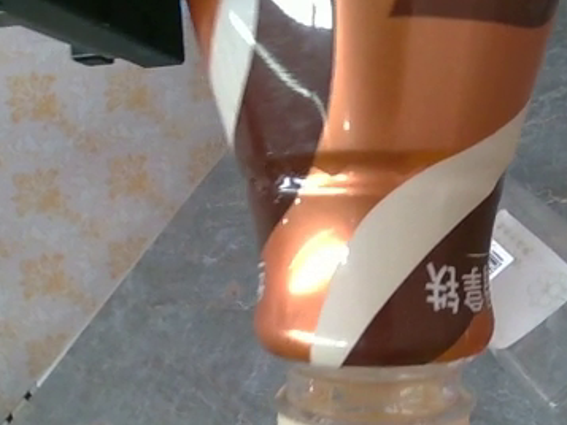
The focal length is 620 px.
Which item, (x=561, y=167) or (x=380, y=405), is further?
(x=561, y=167)

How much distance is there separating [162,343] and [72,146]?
0.258m

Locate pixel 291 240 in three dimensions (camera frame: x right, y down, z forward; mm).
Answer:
(1, 4, 89)

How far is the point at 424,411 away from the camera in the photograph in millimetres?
87

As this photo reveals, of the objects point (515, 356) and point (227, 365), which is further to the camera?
point (227, 365)

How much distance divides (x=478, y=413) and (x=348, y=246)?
0.253m

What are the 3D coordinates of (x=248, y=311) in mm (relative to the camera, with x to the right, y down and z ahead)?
(-26, 76, 471)

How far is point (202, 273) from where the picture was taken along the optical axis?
54.7 cm

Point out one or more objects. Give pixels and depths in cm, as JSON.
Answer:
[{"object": "brown bottle", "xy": [366, 137], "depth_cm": 8.0}, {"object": "white label", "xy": [556, 287], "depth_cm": 31.6}]

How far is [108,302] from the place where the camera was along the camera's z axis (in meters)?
0.625

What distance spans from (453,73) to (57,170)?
2.101ft

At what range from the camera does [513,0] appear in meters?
0.076

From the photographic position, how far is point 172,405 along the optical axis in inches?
18.17

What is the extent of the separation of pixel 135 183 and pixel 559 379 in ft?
1.741

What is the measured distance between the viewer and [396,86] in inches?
3.05

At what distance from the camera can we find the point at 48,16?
9.4cm

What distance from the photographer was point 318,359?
87 millimetres

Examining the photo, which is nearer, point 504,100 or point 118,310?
point 504,100
